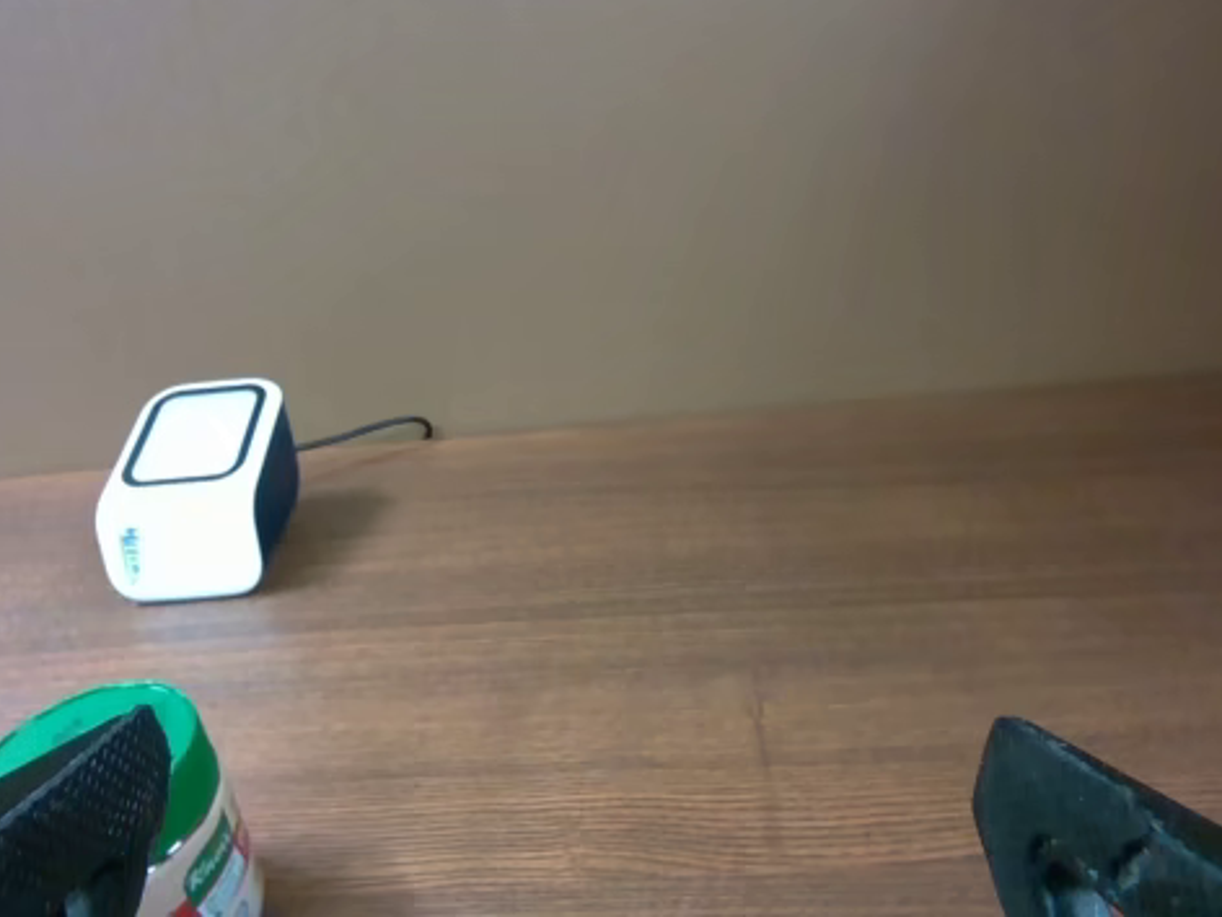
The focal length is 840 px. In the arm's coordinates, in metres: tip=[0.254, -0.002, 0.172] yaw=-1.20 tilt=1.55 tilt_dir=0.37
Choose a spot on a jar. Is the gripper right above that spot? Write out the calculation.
Jar: pixel (203, 866)
Spot straight below the gripper: below the picture
Gap right in the picture ≈ -0.123 m
Gap up in the picture ≈ 0.099 m
Picture right, in the arm's axes = (cos(yaw), sin(yaw)) = (cos(-1.20), sin(-1.20)) = (0.362, -0.932)
Picture up, in the arm's axes = (-sin(yaw), cos(yaw)) = (0.932, 0.362)
Move = gap right × picture right + gap up × picture up = -0.123 × (0.362, -0.932) + 0.099 × (0.932, 0.362) = (0.048, 0.150) m
Target = tip + move = (0.254, -0.002) + (0.048, 0.150) = (0.302, 0.148) m
Length of the move = √(0.048² + 0.150²) = 0.157 m
Lined up (within 0.02 m)? 0.157 ≥ 0.02, so no
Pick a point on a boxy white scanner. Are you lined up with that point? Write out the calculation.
Boxy white scanner: pixel (198, 501)
Spot straight below the gripper: below the picture
Gap right in the picture ≈ -0.217 m
Gap up in the picture ≈ 0.327 m
Picture right, in the arm's axes = (cos(yaw), sin(yaw)) = (cos(-1.20), sin(-1.20)) = (0.362, -0.932)
Picture up, in the arm's axes = (-sin(yaw), cos(yaw)) = (0.932, 0.362)
Move = gap right × picture right + gap up × picture up = -0.217 × (0.362, -0.932) + 0.327 × (0.932, 0.362) = (0.226, 0.321) m
Target = tip + move = (0.254, -0.002) + (0.226, 0.321) = (0.480, 0.319) m
Length of the move = √(0.226² + 0.321²) = 0.393 m
Lined up (within 0.02 m)? 0.393 ≥ 0.02, so no
